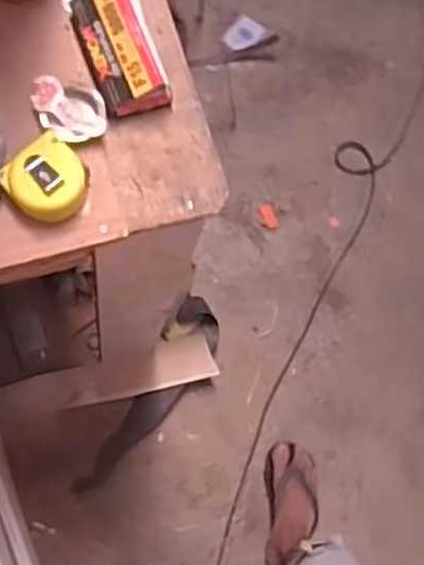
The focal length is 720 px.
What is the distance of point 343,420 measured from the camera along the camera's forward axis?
1.405m

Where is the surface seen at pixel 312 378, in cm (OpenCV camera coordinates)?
(20.1, 19.1, 142.5)

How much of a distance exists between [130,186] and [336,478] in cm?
88.4

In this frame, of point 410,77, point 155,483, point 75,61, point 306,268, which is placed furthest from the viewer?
point 410,77

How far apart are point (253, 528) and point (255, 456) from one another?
13.6 cm

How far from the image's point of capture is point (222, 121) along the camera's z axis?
1.545 metres

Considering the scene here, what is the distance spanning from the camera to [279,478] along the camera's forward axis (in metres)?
1.317

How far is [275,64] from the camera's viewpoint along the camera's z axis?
62.95 inches

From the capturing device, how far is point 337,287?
148.3cm

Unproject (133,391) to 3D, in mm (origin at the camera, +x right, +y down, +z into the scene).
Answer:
(-150, 207, 1365)

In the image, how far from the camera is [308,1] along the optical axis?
169.7cm

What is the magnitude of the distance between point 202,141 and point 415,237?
93.4 centimetres

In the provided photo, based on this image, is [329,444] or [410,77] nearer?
[329,444]

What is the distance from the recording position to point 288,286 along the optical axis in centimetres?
146.5

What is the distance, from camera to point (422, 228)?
152.8cm

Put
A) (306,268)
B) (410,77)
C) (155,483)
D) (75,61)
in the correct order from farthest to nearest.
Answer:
(410,77) > (306,268) > (155,483) > (75,61)

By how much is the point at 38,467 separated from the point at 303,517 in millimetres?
495

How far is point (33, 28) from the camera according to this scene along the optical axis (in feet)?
2.304

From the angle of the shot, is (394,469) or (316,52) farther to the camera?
(316,52)

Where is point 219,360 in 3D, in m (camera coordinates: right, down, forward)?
(0.015, 0.154, 1.412)

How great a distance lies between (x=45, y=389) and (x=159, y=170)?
0.758 metres

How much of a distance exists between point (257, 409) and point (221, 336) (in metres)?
0.160

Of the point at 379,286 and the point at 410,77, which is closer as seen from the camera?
the point at 379,286
